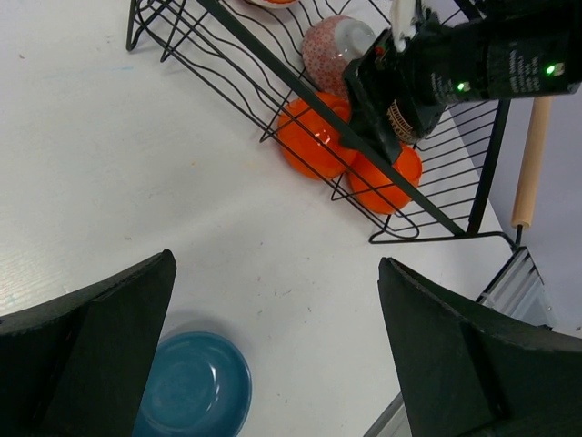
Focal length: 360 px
### If the robot picked up the blue bowl at pixel (196, 393), which horizontal direction would it need to carry it to reach the plain orange bowl at pixel (314, 152)?
(A) left
(B) right
B

### In the picture, does the path from the blue bowl at pixel (196, 393) to the plain orange bowl at pixel (314, 152) go down or up?
(A) down
(B) up
B

